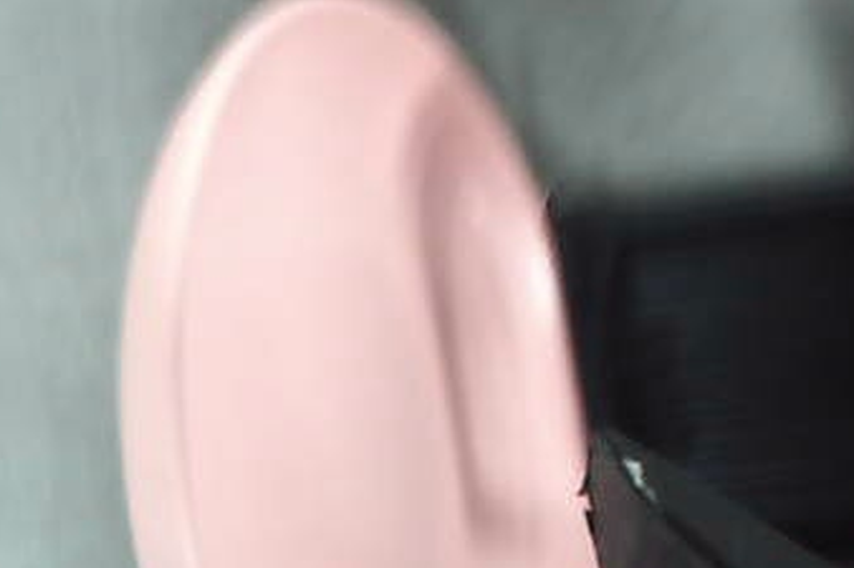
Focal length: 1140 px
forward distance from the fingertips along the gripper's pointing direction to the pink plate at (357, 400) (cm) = 12.7
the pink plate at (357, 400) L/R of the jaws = right
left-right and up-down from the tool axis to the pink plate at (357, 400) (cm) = right by 2.1, down by 6.6
